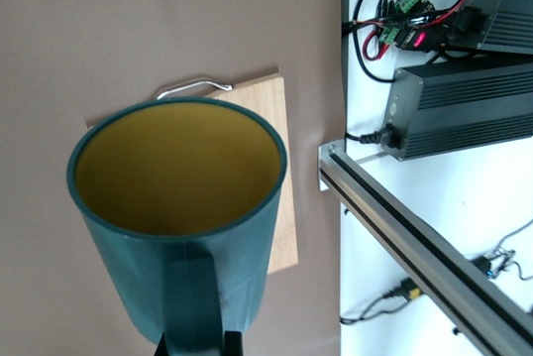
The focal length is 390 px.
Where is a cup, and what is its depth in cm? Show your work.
Location: (176, 178)
Edge pixels: (146, 103), (250, 324)
Size in pixels = √((250 − 146)² + (324 − 103)²) = 244 px
Physical size ≈ 11.1 cm
Distance from the camera = focal length × physical size / size in pixels = 390 × 11.1 / 244 = 17.7 cm
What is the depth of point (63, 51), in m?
0.395
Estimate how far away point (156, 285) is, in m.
0.139
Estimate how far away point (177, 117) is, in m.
0.173
